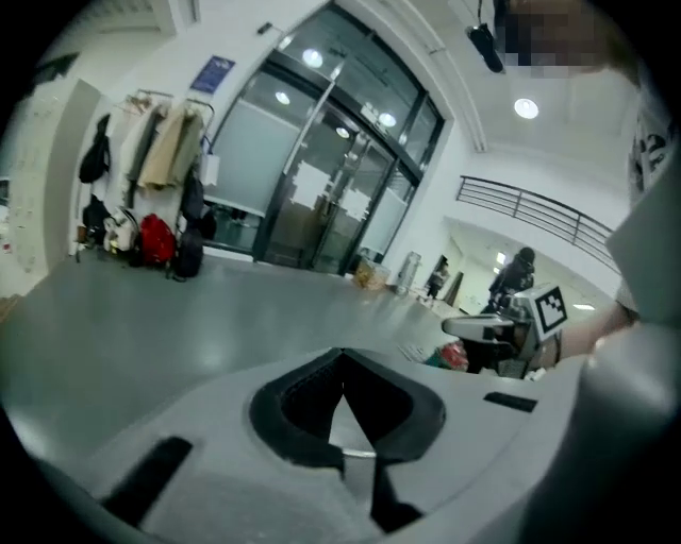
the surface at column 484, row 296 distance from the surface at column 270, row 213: 941 centimetres
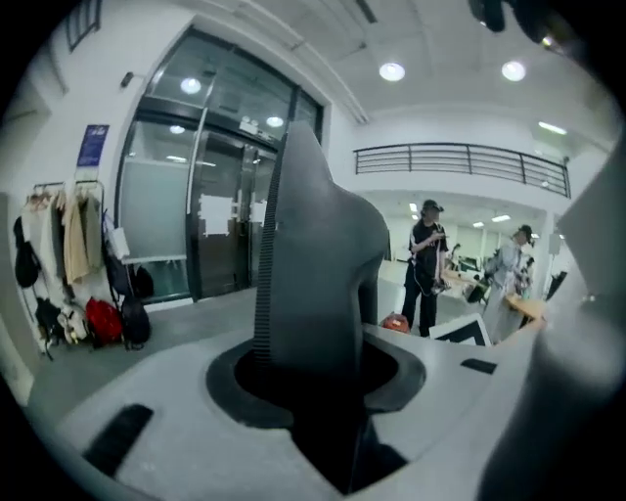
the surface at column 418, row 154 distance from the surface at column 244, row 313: 520 centimetres
